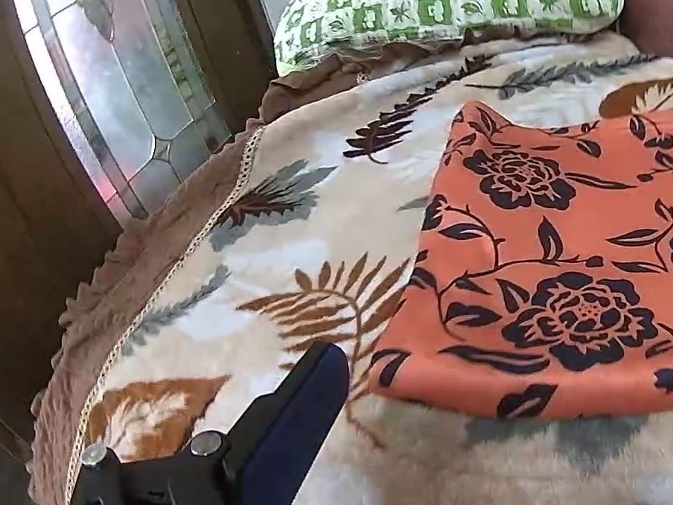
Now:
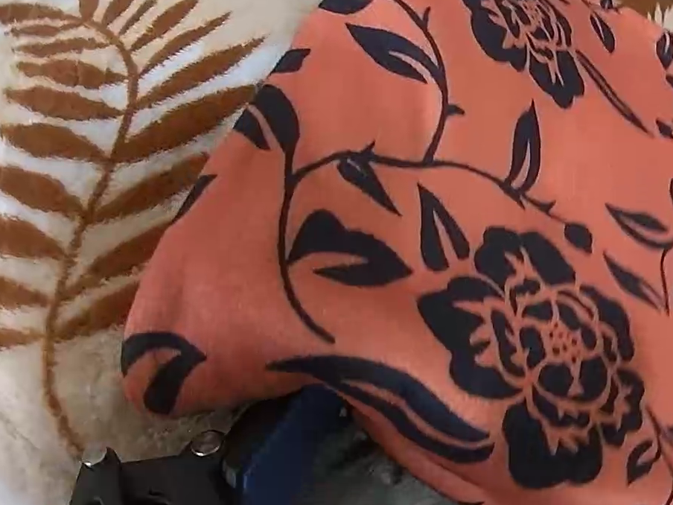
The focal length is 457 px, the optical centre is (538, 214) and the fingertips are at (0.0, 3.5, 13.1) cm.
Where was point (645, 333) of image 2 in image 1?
[648, 287]
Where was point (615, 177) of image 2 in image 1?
[610, 223]
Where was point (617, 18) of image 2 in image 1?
[596, 132]
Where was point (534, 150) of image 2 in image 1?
[555, 238]
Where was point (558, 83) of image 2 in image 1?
[556, 198]
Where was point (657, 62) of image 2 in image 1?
[635, 139]
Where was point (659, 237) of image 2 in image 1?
[651, 236]
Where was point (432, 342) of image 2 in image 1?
[505, 342]
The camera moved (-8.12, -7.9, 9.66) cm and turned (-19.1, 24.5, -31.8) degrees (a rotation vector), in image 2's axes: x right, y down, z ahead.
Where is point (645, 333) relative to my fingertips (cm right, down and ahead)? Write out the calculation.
Match in image 1: (648, 287)
Lens distortion: small
Without the rotation = (648, 287) rotated by (19.1, -24.5, 31.8) degrees = (445, 131)
Shift in y = 131 - 333 = -202 px
Pixels from centre = 131 - 214 = -83 px
Depth = (focal length * move down - pixels from centre * move ahead) / shift = (457 * (-7.9) - (-83) * 9.66) / (-202) = (-3610.3 - (-801.78)) / (-202) = -2808.52 / (-202) = 13.9 cm
Right of the camera ~ 3.4 cm
Down from the camera ~ 3.8 cm
Offset = (right, down, depth) - fingertips = (3.4, 3.8, 13.9) - (0.0, 3.5, 13.1) = (3.4, 0.3, 0.8) cm
If I closed now, would that point be between the fingertips? maybe
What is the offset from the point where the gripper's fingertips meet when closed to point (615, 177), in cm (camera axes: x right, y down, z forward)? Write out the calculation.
Match in image 1: (610, 223)
Lens distortion: small
Without the rotation = (610, 223) rotated by (19.1, -24.5, 31.8) degrees = (446, 53)
Shift in x = 446 - 615 = -169 px
Pixels from centre = 446 - 538 = -92 px
Depth = (focal length * move right - pixels from centre * move ahead) / shift = (457 * (-8.12) - (-92) * 9.66) / (-169) = (-3710.84 - (-888.72)) / (-169) = -2822.12 / (-169) = 16.7 cm
Right of the camera = (x - centre x) * depth / focal length = (615 - 538) * 16.7 / 457 = 2.8 cm
Down from the camera = (y - centre y) * depth / focal length = (177 - 214) * 16.7 / 457 = -1.4 cm
Offset = (right, down, depth) - fingertips = (2.8, -1.4, 16.7) - (0.0, 3.5, 13.1) = (2.8, -4.9, 3.6) cm
If I closed now, would that point be between the fingertips? no
